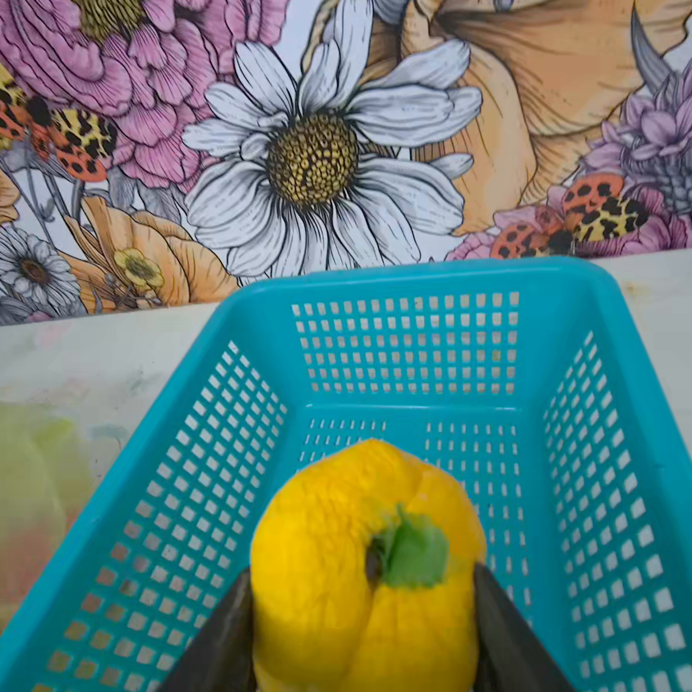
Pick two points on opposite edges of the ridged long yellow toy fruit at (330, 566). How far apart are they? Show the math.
True size ≈ 4.9 cm
Opposite edges: (251, 566), (473, 566)
Size in the image = 473 − 251 = 222 px
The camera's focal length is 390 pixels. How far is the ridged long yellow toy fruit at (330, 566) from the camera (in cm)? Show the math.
Distance from the camera = focal length × true size ÷ size in the image = 390 × 4.9 ÷ 222 = 8.6 cm
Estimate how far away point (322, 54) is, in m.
0.341
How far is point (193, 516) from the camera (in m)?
0.230
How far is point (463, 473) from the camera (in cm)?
27.4
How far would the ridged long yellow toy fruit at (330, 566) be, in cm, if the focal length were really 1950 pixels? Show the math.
Distance from the camera = focal length × true size ÷ size in the image = 1950 × 4.9 ÷ 222 = 43.0 cm
